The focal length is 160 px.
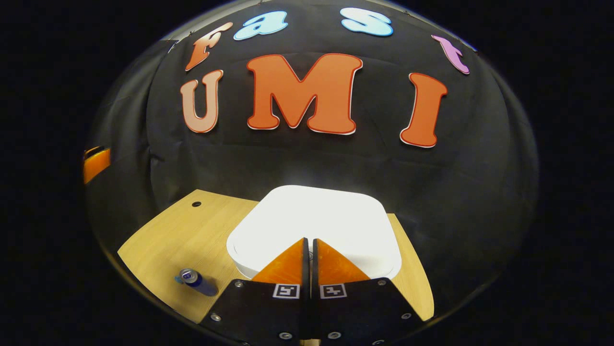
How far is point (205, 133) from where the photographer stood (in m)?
0.56

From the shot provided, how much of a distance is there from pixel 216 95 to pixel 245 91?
14.6cm

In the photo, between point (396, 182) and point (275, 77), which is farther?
point (396, 182)

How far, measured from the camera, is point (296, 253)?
11.8 centimetres

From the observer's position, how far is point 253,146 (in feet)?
1.81

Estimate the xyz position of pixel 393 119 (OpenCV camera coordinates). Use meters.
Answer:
(0.274, -0.211, 0.409)

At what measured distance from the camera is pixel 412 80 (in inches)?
12.19

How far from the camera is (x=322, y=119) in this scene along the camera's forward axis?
1.471 feet

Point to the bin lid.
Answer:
[312,216]

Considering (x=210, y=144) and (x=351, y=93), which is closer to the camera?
(x=351, y=93)

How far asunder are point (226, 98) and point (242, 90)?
8.2 cm

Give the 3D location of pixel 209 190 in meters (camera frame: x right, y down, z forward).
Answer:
(-0.574, 0.086, 0.759)

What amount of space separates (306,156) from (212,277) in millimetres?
553

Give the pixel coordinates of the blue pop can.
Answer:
(194, 279)

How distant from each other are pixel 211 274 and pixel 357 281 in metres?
0.47

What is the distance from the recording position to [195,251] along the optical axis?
364mm

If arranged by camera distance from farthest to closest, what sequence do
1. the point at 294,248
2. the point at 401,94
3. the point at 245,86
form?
the point at 245,86
the point at 401,94
the point at 294,248

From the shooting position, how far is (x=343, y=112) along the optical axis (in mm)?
426

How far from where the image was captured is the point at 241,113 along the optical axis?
0.48 m
